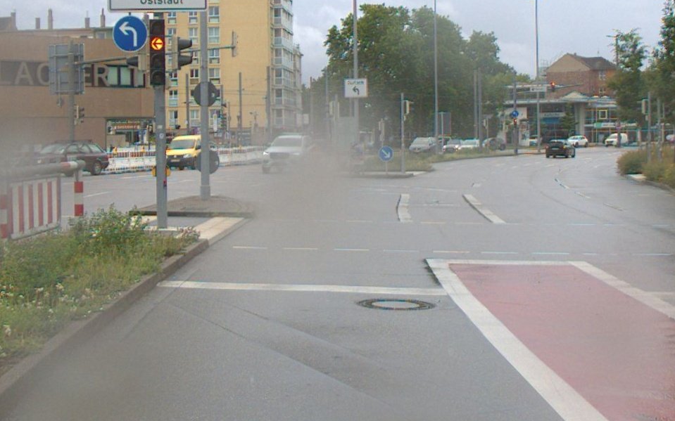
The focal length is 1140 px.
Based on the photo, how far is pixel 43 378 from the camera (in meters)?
6.96

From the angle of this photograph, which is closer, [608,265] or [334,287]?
[334,287]

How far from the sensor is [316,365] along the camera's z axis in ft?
25.2

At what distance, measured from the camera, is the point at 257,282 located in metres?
12.2

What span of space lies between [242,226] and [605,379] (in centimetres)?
1317

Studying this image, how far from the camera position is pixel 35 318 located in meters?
8.16

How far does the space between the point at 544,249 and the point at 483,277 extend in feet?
13.1

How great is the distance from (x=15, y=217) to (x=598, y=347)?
6825 millimetres

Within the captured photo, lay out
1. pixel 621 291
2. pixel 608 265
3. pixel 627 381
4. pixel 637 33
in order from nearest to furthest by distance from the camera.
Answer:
pixel 627 381, pixel 621 291, pixel 608 265, pixel 637 33

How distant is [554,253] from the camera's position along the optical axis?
16.0m

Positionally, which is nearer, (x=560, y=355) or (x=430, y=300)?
(x=560, y=355)

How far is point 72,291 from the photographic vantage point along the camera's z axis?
9645 millimetres

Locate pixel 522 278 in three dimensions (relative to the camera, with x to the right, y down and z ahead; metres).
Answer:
(2.07, 0.73, 12.91)

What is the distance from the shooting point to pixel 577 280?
12870 mm

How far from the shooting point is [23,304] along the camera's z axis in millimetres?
8948

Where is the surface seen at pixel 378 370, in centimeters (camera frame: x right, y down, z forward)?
(27, 101, 764)

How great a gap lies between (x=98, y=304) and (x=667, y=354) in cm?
448

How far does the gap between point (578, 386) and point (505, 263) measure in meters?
7.36

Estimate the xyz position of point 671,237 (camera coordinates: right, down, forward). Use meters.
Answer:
(5.45, 0.41, 18.86)

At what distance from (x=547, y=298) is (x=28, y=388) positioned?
6129 millimetres

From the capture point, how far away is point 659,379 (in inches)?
295

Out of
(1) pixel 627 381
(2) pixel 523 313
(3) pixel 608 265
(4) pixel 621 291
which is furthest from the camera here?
(3) pixel 608 265

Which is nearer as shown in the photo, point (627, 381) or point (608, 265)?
point (627, 381)
